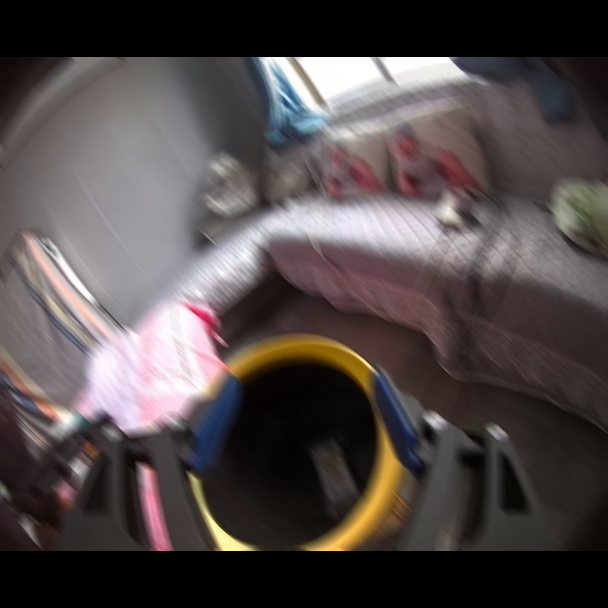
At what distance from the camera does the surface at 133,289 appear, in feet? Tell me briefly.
It's about 5.3 feet away.
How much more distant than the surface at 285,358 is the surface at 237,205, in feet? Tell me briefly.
About 4.5 feet.
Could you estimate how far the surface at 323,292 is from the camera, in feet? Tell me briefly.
About 2.9 feet.
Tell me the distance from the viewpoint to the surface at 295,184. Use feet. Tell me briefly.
4.3 feet.
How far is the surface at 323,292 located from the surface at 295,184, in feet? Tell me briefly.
Looks like 2.9 feet.
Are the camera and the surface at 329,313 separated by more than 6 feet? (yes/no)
no
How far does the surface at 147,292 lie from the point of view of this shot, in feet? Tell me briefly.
Roughly 5.6 feet from the viewpoint.
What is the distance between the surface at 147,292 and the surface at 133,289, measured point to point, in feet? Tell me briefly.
About 0.5 feet apart.
